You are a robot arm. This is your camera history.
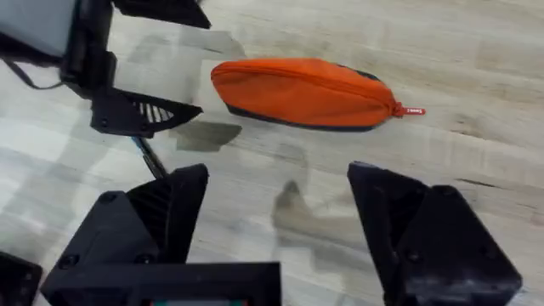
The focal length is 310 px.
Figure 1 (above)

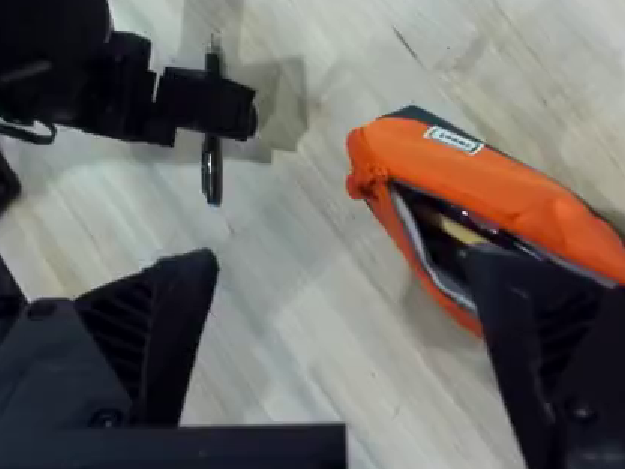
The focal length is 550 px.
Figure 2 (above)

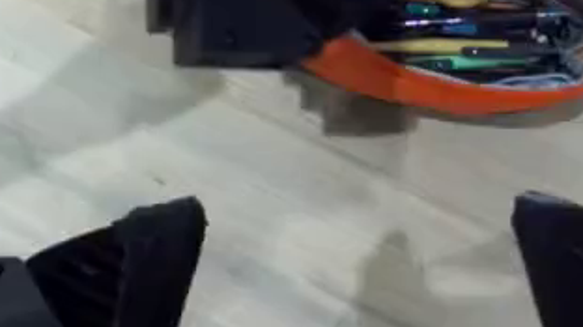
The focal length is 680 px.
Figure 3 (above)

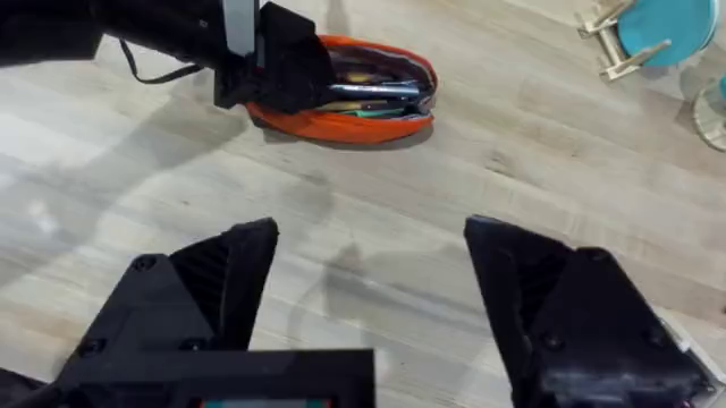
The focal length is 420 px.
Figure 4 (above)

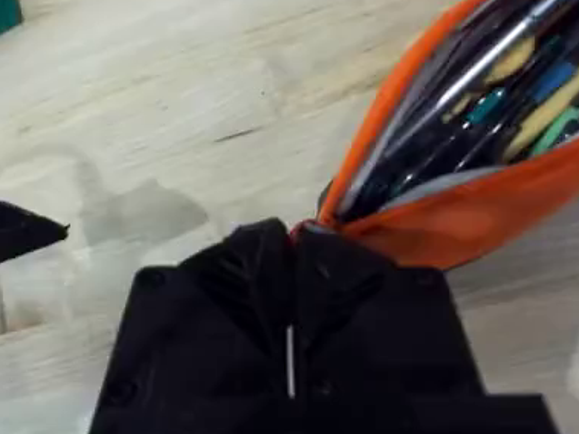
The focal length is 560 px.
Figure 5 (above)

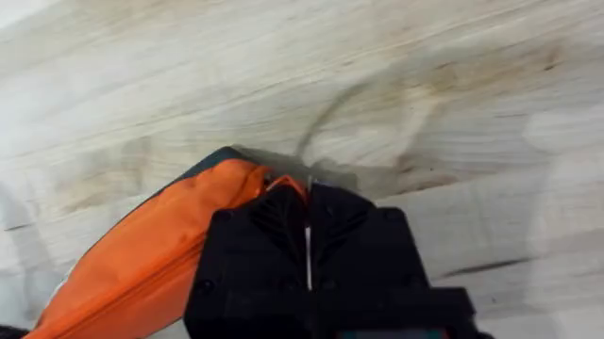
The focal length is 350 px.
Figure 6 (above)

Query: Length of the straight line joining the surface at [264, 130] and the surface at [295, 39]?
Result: Approximately 7.1 cm.
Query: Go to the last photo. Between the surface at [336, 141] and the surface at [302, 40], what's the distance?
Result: Approximately 7.8 cm.
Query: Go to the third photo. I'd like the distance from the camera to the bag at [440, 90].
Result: Approximately 42.1 cm.
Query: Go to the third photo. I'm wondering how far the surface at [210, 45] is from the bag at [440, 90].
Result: Approximately 18.3 cm.
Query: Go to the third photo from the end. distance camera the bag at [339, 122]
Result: Approximately 45.6 cm.
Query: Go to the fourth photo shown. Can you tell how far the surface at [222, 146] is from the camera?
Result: Approximately 50.9 cm.
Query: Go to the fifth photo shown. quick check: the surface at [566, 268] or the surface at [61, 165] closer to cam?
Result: The surface at [566, 268].
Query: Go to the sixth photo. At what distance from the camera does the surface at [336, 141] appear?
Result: Approximately 24.9 cm.
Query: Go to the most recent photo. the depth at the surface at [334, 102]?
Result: Approximately 24.8 cm.
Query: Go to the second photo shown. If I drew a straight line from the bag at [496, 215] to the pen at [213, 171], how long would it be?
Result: Approximately 26.0 cm.
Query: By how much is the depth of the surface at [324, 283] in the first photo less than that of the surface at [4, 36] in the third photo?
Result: 15.2 cm.
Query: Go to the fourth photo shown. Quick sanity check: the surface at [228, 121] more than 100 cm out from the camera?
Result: Nope.
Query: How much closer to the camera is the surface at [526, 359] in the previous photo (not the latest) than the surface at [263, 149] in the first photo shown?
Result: 13.8 cm.
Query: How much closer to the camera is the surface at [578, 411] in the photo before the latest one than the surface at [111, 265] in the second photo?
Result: 24.3 cm.
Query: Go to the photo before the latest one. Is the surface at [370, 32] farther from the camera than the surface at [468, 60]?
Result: Yep.
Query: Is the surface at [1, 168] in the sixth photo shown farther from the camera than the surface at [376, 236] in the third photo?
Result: Nope.
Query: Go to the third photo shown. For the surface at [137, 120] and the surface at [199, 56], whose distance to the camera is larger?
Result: The surface at [137, 120].
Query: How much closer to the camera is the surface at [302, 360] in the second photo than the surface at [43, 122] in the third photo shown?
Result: 7.7 cm.
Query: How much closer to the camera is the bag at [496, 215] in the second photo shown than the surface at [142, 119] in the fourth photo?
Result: 20.1 cm.
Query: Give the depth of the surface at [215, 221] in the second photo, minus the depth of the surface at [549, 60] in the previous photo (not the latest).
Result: 23.9 cm.
